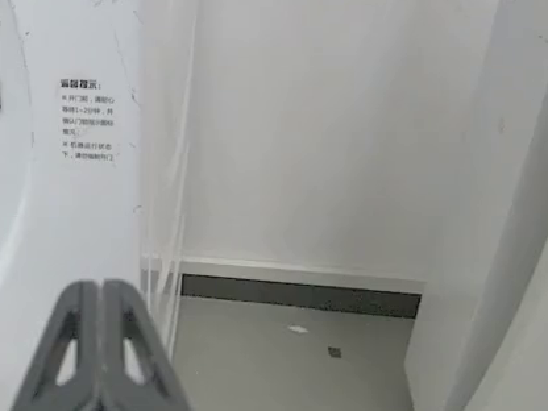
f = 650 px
Which of these is closer to the viewer: the point at <104, 109> or the point at <419, 329>?
the point at <104, 109>

Give me the range from the camera to the point at <383, 152>.
918 millimeters

Depth to the point at <289, 160>, please.
922 millimeters

Check: the point at <225, 149> nearer than 500 millimeters to camera?
no

Give me the range from the camera to the point at <250, 38>.
845 millimeters

